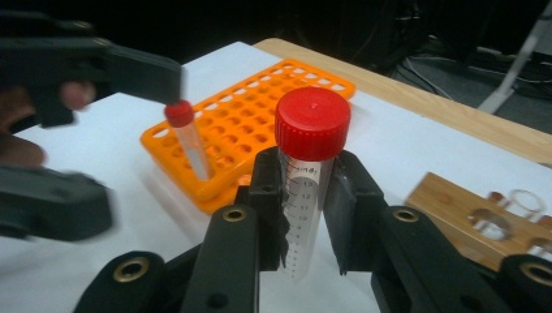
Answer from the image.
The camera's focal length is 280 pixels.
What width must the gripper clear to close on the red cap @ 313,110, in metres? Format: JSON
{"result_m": 0.017}
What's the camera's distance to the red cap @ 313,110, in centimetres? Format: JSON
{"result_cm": 6.5}
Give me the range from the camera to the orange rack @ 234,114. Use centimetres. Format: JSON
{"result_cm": 32.6}
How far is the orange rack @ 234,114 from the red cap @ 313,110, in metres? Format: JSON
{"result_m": 0.269}
